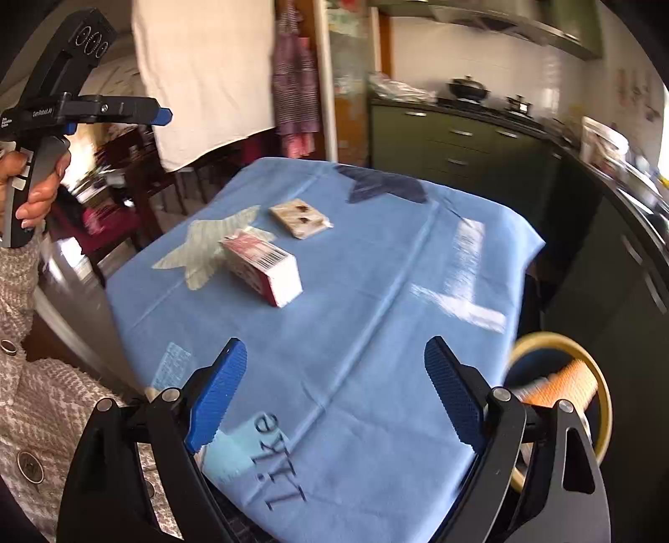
Can you estimate how far the dining chairs at (143, 202) is from the blue cloth at (376, 272)?
A. 161 cm B. 100 cm
A. 161 cm
Which is nearest the camera out of the dining chairs at (143, 202) and the blue cloth at (376, 272)?
A. the dining chairs B. the blue cloth
B. the blue cloth
Determine the additional camera distance of the point at (291, 365) over the point at (463, 428).
A. 16 cm B. 26 cm
A. 16 cm
In this photo, does the point at (367, 73) lie less than 220 cm from the point the shot was taken from?
A. Yes B. No
A. Yes
From where the camera stands, is the point at (216, 449) or the point at (341, 278) closer?
A. the point at (216, 449) B. the point at (341, 278)
A. the point at (216, 449)
Is it more than 10 cm from the camera to the point at (436, 399)?
A. No B. Yes
B. Yes
What's the depth to the point at (214, 121)?
A. 191 cm B. 96 cm
B. 96 cm
how far apart the point at (463, 428) and the point at (436, 399)
A. 8 cm B. 14 cm
B. 14 cm
